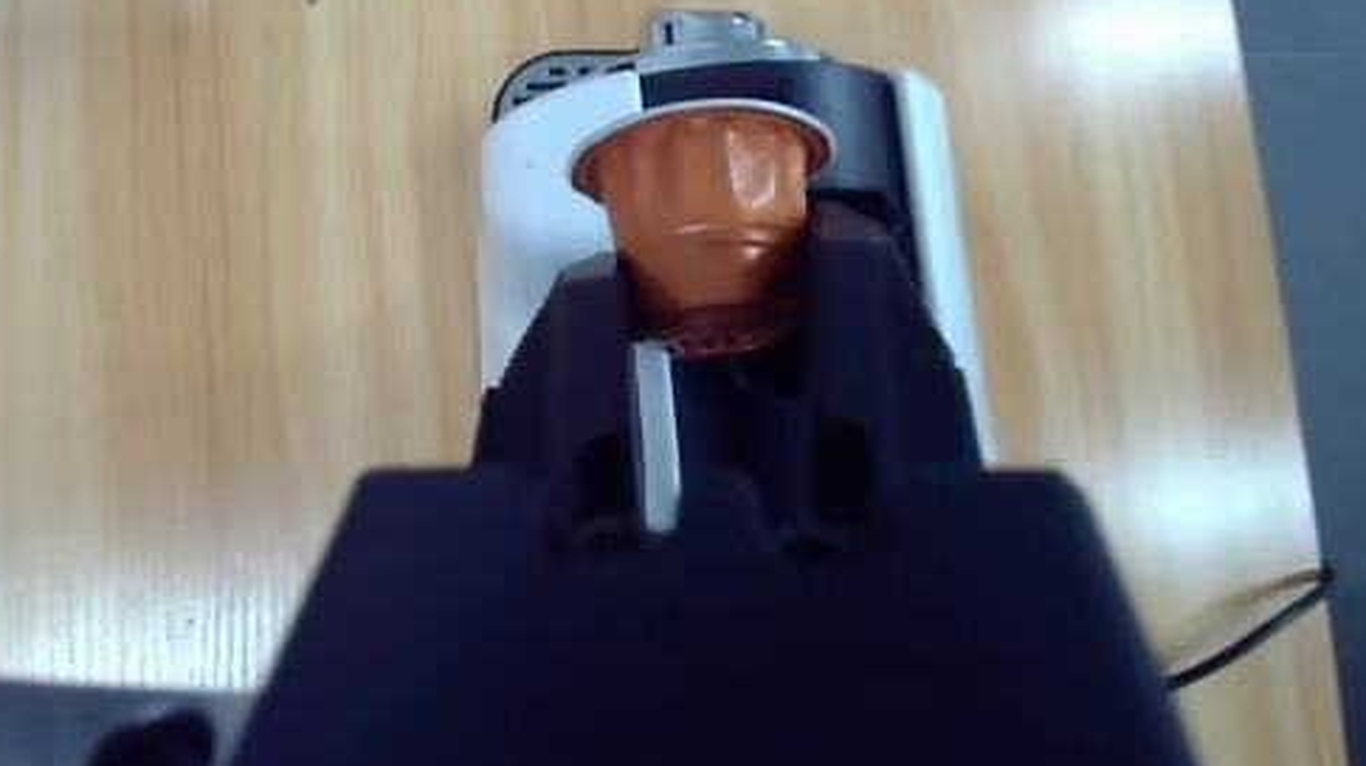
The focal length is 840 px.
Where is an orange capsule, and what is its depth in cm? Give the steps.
Location: (699, 195)
Edges: (701, 108), (701, 356)
Apparent size = 356 − 108 = 248 px
Real size ≈ 3.2 cm
Distance from the camera = focal length × real size / apparent size = 840 × 3.2 / 248 = 10.8 cm
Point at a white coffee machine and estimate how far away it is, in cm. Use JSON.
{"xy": [530, 240], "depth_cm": 15.4}
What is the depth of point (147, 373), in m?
0.307
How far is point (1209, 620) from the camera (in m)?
0.417
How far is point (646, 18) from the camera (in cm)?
37.5
